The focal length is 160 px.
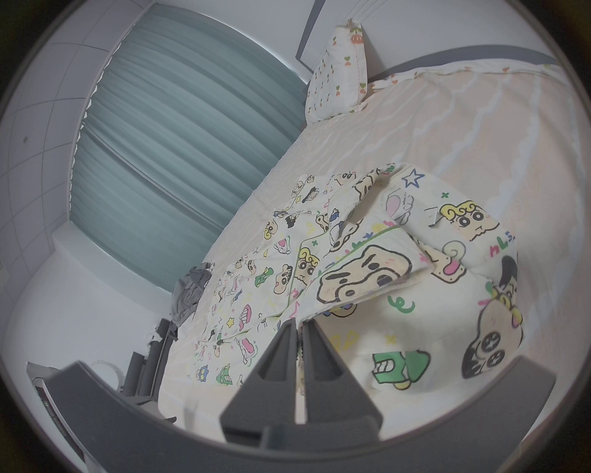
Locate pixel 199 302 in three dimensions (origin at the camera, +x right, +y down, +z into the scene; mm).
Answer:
(-470, 327, 680)

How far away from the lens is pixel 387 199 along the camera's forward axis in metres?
0.167

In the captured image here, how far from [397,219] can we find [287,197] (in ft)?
1.183

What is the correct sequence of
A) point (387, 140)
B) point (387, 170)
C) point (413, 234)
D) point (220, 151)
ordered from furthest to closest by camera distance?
point (220, 151) → point (387, 140) → point (387, 170) → point (413, 234)

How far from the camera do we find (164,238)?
63.44 inches

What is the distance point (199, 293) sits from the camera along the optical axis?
2.425 ft

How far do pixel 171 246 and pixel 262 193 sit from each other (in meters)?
1.631

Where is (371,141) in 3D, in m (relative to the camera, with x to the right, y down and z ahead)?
(0.150, -0.187, 0.267)

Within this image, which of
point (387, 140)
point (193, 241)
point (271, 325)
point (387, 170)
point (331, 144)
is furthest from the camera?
point (193, 241)

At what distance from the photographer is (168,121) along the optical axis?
104.3 centimetres

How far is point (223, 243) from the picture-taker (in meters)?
1.019

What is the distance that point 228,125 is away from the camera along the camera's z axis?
120.0cm

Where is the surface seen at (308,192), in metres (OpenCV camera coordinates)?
(0.031, -0.102, 0.357)

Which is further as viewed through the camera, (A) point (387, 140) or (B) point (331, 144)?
(B) point (331, 144)

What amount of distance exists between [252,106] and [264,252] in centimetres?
148.9

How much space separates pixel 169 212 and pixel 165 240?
1.330 feet

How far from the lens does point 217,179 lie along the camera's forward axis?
4.693 feet

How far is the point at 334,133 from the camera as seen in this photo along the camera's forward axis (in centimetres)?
47.0

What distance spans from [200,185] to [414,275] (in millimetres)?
1774

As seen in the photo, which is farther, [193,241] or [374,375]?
[193,241]

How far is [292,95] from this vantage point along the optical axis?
3.880ft

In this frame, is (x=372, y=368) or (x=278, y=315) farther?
(x=278, y=315)

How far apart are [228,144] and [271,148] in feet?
1.357
